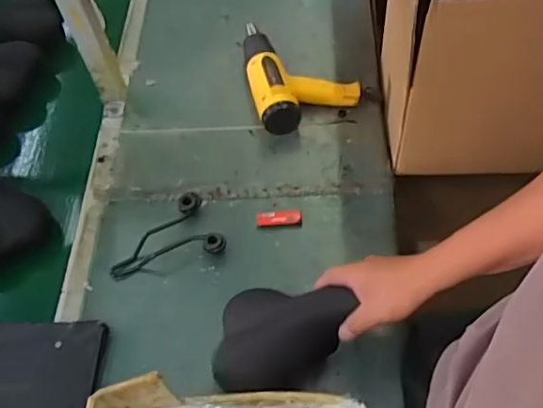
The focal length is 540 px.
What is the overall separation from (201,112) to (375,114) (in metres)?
0.356

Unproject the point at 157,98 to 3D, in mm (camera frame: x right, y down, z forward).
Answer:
(-229, -213, 1090)

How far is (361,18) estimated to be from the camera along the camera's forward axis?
3.779 ft

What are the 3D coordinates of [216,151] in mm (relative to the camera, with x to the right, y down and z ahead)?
(-99, -94, 978)

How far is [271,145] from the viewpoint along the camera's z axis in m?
0.997

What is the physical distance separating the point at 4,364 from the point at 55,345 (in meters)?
0.072

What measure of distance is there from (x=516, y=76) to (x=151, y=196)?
607mm

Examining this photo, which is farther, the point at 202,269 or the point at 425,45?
the point at 202,269

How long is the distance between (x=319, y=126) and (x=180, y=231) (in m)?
0.329

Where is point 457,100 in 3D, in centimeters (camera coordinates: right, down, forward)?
(25.7, -14.3, 74.3)

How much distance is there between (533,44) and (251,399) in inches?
22.36

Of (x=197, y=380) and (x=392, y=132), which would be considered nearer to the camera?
(x=197, y=380)

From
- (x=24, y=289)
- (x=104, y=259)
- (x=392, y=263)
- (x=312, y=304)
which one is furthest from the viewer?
(x=24, y=289)

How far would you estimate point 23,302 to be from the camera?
3.112 ft

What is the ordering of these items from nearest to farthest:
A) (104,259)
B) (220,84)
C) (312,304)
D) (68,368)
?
(312,304) → (68,368) → (104,259) → (220,84)

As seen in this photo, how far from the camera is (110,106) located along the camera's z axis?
1051 mm

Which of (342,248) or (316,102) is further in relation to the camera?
(316,102)

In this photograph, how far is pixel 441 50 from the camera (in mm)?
695

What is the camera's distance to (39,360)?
2.588ft

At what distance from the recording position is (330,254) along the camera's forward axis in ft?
2.907

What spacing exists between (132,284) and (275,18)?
2.132ft

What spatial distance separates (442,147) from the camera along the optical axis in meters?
0.828

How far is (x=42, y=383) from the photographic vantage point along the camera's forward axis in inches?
30.39
